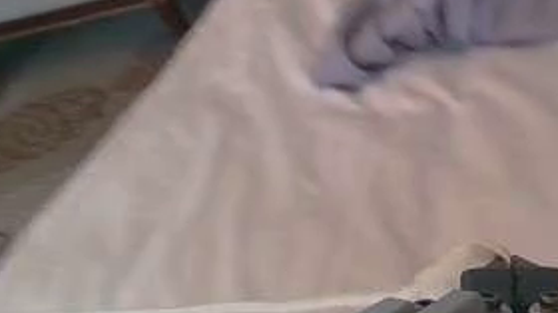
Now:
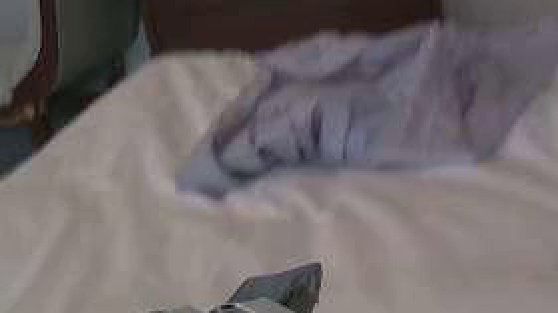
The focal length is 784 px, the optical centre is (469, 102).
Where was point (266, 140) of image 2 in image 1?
[392, 29]
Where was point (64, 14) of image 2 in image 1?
out of view
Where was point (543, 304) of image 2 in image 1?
out of view
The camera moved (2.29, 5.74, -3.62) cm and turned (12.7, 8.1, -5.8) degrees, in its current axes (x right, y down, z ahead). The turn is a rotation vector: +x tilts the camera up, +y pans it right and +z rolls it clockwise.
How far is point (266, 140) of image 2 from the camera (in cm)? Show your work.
Match in image 1: (392, 29)
Lens distortion: small
Without the rotation = (392, 29) rotated by (-12.7, -8.1, 5.8) degrees = (276, 190)
Disparity in y = 190 - 140 = 50 px
Pixels from centre = 190 - 102 = 88 px
Depth = (focal length * move down - pixels from centre * move ahead) / disparity = (784 * 5.74 - 88 * (-3.62)) / 50 = (4500.16 - (-318.56)) / 50 = 4818.72 / 50 = 96.4 cm
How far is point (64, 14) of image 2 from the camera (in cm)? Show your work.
Match in image 1: out of view, so can't triangulate
Depth ≈ 276.0 cm
